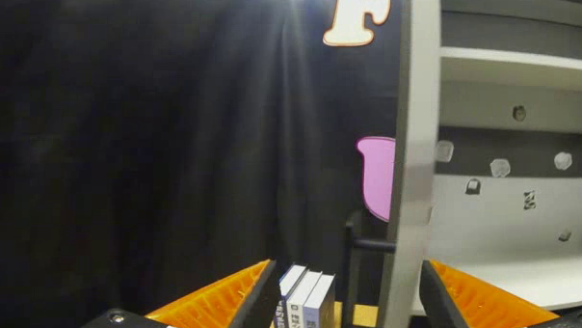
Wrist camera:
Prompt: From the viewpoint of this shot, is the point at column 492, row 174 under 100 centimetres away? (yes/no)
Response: Yes

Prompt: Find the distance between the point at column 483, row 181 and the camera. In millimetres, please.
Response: 535 millimetres

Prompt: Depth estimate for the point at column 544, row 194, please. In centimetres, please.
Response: 47.1 centimetres

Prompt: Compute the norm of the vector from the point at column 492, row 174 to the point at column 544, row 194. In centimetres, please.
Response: 13.3 centimetres

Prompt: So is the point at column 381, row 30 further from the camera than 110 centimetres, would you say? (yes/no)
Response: No

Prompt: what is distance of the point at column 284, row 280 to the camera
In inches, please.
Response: 23.3 inches

